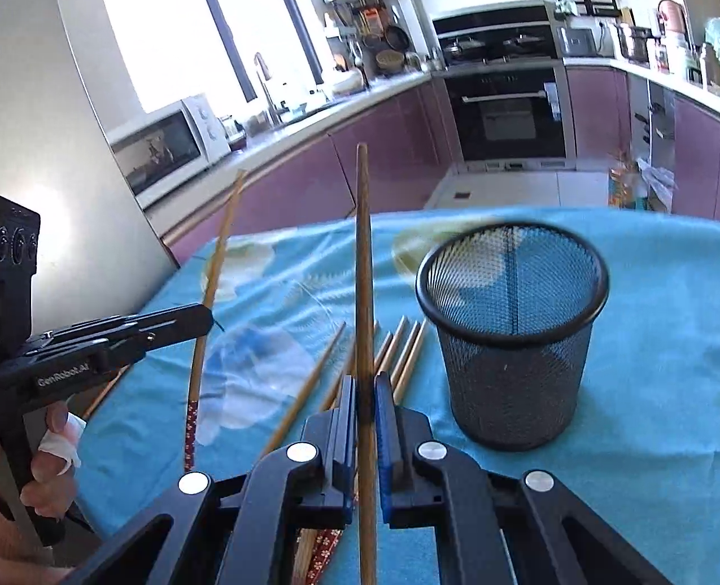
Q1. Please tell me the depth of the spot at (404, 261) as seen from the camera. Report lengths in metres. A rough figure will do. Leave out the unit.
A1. 0.34

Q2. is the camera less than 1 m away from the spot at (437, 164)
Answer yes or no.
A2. No.

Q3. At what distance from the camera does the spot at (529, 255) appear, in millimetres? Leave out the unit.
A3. 175

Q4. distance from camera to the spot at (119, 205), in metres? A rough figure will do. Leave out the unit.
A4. 0.48

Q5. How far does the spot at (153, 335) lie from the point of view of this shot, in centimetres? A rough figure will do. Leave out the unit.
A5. 16

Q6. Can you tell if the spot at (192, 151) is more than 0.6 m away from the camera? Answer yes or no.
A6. Yes.

